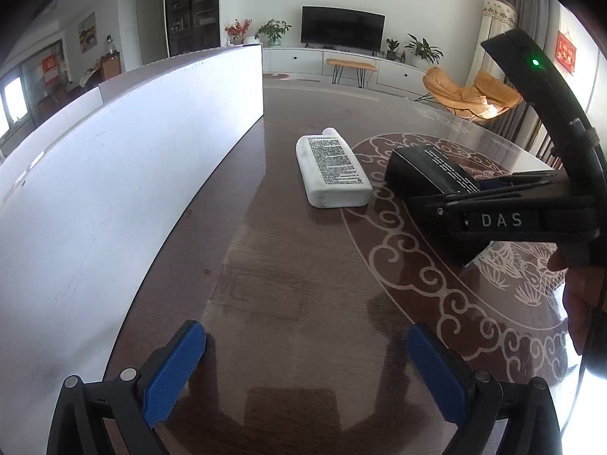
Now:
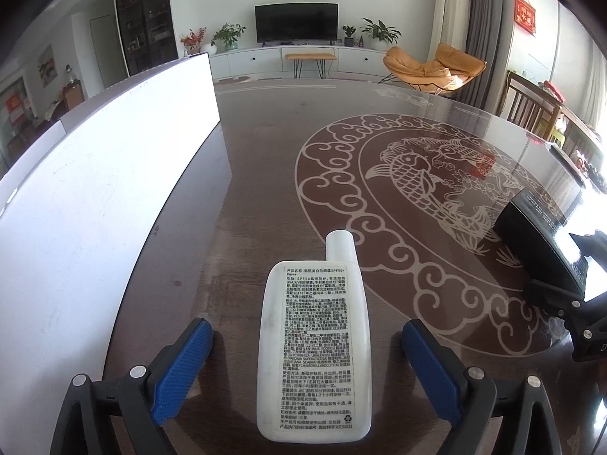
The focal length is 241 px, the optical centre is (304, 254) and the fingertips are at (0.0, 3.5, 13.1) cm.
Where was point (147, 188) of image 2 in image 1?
[187, 168]
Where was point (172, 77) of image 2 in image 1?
[222, 62]
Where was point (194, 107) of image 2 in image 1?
[241, 96]
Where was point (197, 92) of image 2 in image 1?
[245, 82]
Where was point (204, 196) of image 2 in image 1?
[239, 187]
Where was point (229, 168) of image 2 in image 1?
[265, 164]
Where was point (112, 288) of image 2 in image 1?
[135, 263]
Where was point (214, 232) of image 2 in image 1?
[242, 225]
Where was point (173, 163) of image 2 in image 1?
[215, 148]
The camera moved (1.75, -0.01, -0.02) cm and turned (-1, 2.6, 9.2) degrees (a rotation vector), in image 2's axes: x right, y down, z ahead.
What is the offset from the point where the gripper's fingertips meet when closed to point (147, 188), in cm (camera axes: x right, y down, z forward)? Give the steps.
In image 1: (187, 168)
Lens distortion: too large to triangulate
Depth ~ 15.7 cm
Right of the camera ~ -12.5 cm
Down from the camera ~ -5.3 cm
From the fingertips = (right, down, depth) - fingertips = (-12.5, -5.3, 15.7) - (0.0, 3.5, 13.1) = (-12.5, -8.8, 2.6) cm
Would the fingertips close on that exact spot? no
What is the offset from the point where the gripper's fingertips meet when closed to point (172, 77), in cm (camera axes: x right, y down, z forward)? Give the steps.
In image 1: (222, 62)
Lens distortion: too large to triangulate
Depth ~ 15.4 cm
Right of the camera ~ -12.3 cm
Down from the camera ~ -16.7 cm
From the fingertips = (right, down, depth) - fingertips = (-12.3, -16.7, 15.4) - (0.0, 3.5, 13.1) = (-12.3, -20.2, 2.3) cm
Would the fingertips close on that exact spot? no
